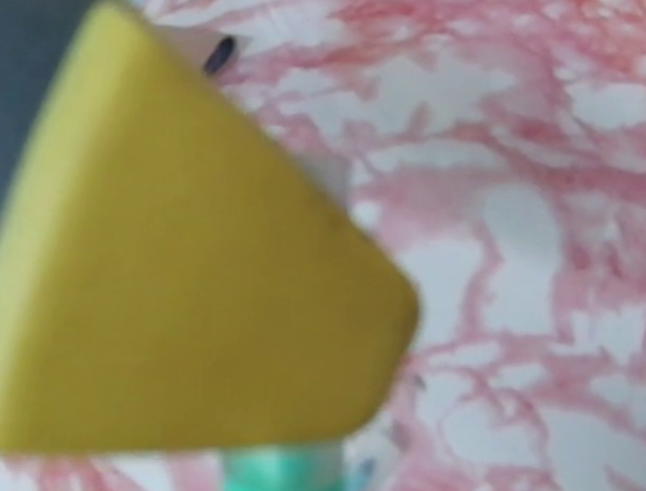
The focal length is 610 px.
Depth of the spot at pixel (181,483) from the viewer, in mm? -> 253 millimetres.
closer to camera: the spot at pixel (555,193) or the spot at pixel (198,9)? -> The spot at pixel (555,193).
For my depth test, please say which of the spot at pixel (618,411) and the spot at pixel (368,196) is the farther object. -> The spot at pixel (368,196).
Is the spot at pixel (396,231) more remote from the camera than the spot at pixel (317,148)? -> Nope.
I need the actual distance from the spot at pixel (198,9) to the spot at pixel (555,193), not the on-screen one. (Unit: mm) -> 383 millimetres.
